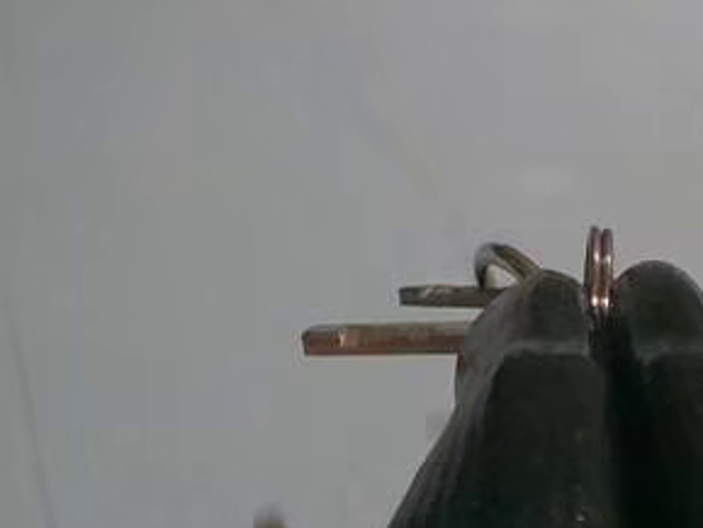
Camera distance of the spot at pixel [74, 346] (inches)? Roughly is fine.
9 inches.
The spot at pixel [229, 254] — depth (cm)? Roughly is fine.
25 centimetres.
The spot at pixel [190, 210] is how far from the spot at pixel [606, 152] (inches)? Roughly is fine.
5 inches.
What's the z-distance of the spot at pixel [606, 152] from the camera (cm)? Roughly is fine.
29 centimetres.
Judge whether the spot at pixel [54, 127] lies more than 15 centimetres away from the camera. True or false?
True.
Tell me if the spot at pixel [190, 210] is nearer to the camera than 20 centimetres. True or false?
False.
